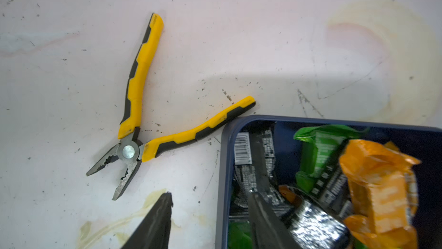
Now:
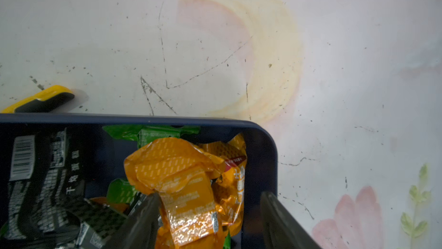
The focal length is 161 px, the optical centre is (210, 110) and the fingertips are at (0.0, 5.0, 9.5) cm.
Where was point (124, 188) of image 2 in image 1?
[305, 179]
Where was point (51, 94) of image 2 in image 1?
[248, 102]
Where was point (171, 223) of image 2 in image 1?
[376, 211]
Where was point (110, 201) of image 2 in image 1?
[303, 188]
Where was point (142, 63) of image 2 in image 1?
[299, 78]
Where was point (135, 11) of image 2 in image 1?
[292, 37]
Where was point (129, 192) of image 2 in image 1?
[310, 183]
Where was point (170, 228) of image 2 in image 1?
[375, 216]
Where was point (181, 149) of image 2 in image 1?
[377, 149]
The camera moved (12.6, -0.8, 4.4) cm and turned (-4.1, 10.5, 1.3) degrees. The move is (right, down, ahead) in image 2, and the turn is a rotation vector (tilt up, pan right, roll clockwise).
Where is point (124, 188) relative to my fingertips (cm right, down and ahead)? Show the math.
Same point in image 1: (305, 179)
Lens distortion: small
Corrected for the turn = (305, 179) rotated by (4.1, -10.5, -1.3) degrees = (268, 159)
Shift in x = 268 − 124 = 144 px
Pixels from centre = 268 − 210 = 58 px
Depth = (focal length × move right − pixels from centre × move ahead) / shift = (161 × 12.6 − 58 × 4.4) / 144 = (2028.6 − 255.2) / 144 = 1773.4 / 144 = 12.3 cm
Right of the camera ≈ -6.5 cm
Down from the camera ≈ 5.6 cm
From the fingertips = (right, down, depth) − fingertips = (-6.5, 5.6, 12.3) − (0.0, 5.0, 9.5) = (-6.5, 0.6, 2.8) cm
Between the fingers? no
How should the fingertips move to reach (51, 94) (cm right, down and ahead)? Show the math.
Same point in image 1: (248, 102)
Lens distortion: small
Corrected for the turn = (248, 102) rotated by (4.1, -10.5, -1.3) degrees = (218, 90)
Shift in x = 218 − 51 = 167 px
Pixels from centre = 218 − 210 = 8 px
Depth = (focal length × move right − pixels from centre × move ahead) / shift = (161 × 12.6 − 8 × 4.4) / 167 = (2028.6 − 35.2) / 167 = 1993.4 / 167 = 11.9 cm
Right of the camera = (x − centre x) × depth / focal length = (51 − 210) × 11.9 / 161 = -11.8 cm
Down from the camera = (y − centre y) × depth / focal length = (94 − 110) × 11.9 / 161 = -1.2 cm
From the fingertips = (right, down, depth) − fingertips = (-11.8, -1.2, 11.9) − (0.0, 5.0, 9.5) = (-11.8, -6.2, 2.4) cm
Between the fingers? no
